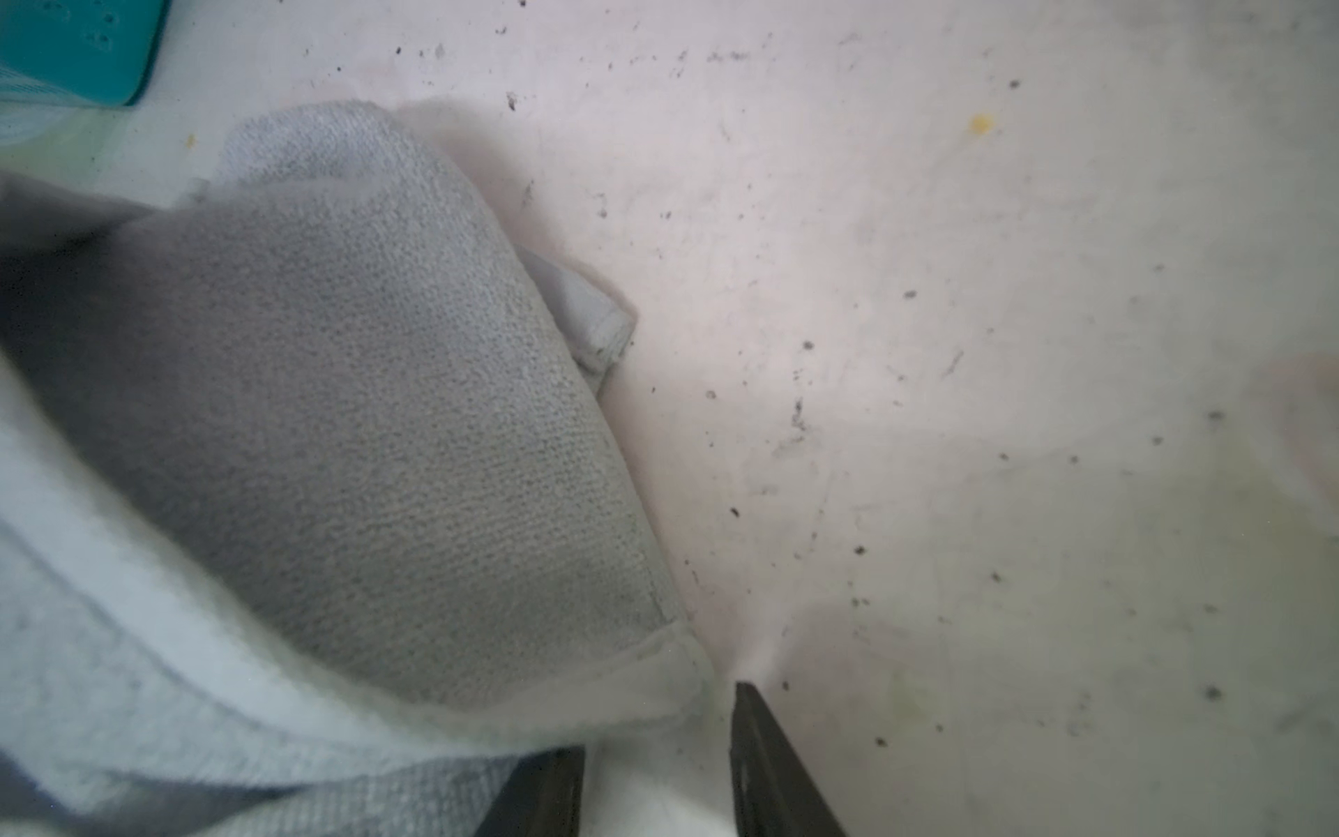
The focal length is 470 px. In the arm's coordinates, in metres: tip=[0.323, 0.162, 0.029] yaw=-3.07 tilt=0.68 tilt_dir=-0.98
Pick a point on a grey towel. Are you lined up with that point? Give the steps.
Grey towel: pixel (211, 326)
Spot straight below the gripper: (663, 697)
Gap right in the image: about -0.064 m
Gap up in the image: about 0.069 m
Image right, in the arm's axes = (cos(yaw), sin(yaw)) = (cos(-3.07), sin(-3.07)) = (-0.997, -0.072)
Image up, in the arm's axes = (-sin(yaw), cos(yaw)) = (0.072, -0.997)
Move = gap right * image right + gap up * image up = -0.064 * (-0.997, -0.072) + 0.069 * (0.072, -0.997) = (0.069, -0.064) m
New position = tip + move = (0.323, 0.162) + (0.069, -0.064) = (0.392, 0.098) m
Distance to move = sqrt(0.069^2 + (-0.064)^2) = 0.094 m
Lined up (within 0.02 m)? 0.094 >= 0.02, so no
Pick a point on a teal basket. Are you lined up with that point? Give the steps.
Teal basket: pixel (109, 42)
Spot straight below the gripper: (663, 697)
Gap right in the image: about -0.249 m
Gap up in the image: about 0.227 m
Image right, in the arm's axes = (cos(yaw), sin(yaw)) = (cos(-3.07), sin(-3.07)) = (-0.997, -0.072)
Image up, in the arm's axes = (-sin(yaw), cos(yaw)) = (0.072, -0.997)
Move = gap right * image right + gap up * image up = -0.249 * (-0.997, -0.072) + 0.227 * (0.072, -0.997) = (0.265, -0.208) m
New position = tip + move = (0.323, 0.162) + (0.265, -0.208) = (0.588, -0.046) m
Distance to move = sqrt(0.265^2 + (-0.208)^2) = 0.337 m
Lined up (within 0.02 m)? 0.337 >= 0.02, so no
